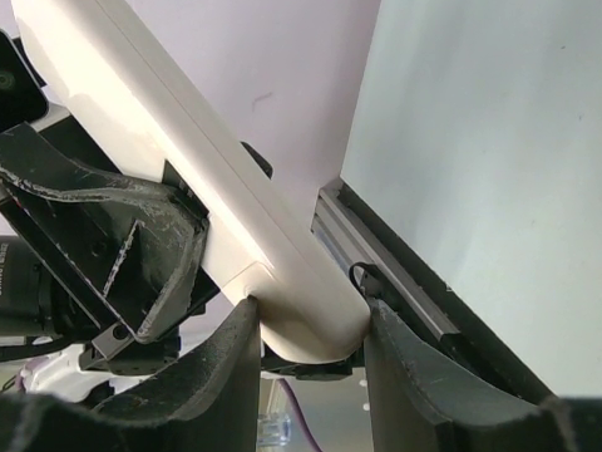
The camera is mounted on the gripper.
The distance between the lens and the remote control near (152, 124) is 12.4 centimeters.
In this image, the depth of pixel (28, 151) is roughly 19.7 centimeters.
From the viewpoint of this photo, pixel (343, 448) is 64.1 centimeters away.
